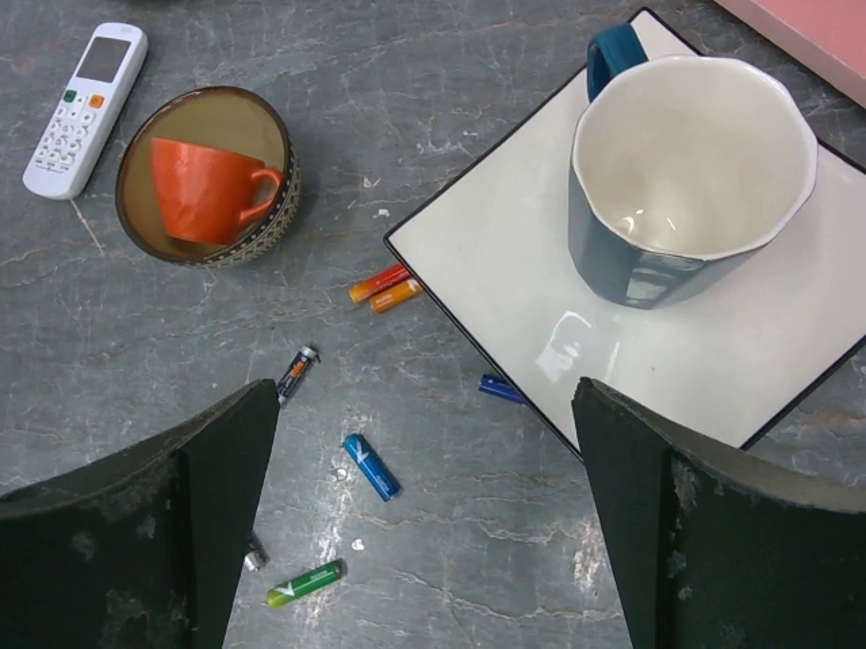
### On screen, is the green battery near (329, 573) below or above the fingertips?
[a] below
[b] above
a

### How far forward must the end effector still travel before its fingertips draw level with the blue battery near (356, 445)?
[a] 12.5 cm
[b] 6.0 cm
b

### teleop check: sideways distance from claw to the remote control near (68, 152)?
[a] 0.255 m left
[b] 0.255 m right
a

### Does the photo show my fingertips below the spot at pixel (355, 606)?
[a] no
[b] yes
a

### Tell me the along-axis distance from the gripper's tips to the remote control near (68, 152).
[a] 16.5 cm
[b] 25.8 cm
b

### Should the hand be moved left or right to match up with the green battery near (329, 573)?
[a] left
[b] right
a

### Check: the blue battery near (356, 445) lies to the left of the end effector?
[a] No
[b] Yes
b

